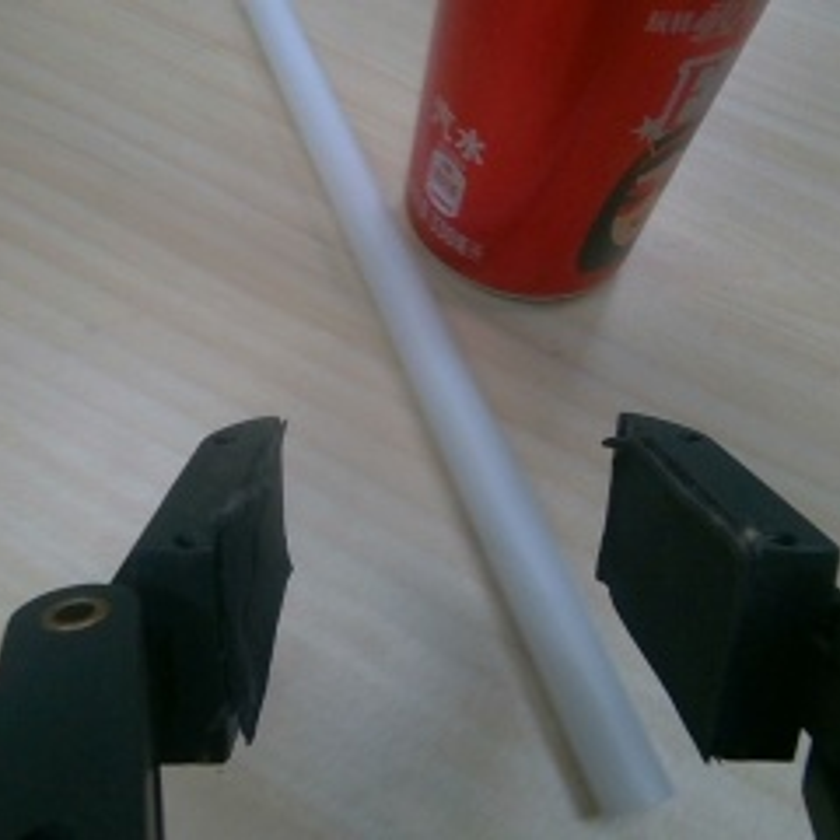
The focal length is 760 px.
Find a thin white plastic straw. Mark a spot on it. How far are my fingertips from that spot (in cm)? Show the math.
Where the fingertips would meet: at (437, 464), depth ≈ 11.2 cm
Thin white plastic straw: at (628, 782), depth ≈ 12.8 cm
Forward = object depth - fingertip depth = 12.8 - 11.2 = 1.6 cm
Right of the fingertips ≈ 3.4 cm
Down from the fingertips ≈ 5.5 cm
Straight-line distance = √(forward² + right² + down²) = √(1.6² + 3.4² + 5.5²) = 6.7 cm
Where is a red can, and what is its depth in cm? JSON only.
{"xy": [572, 85], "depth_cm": 13.3}
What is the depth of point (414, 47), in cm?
22.2
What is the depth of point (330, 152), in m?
0.196
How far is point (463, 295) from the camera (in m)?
0.178
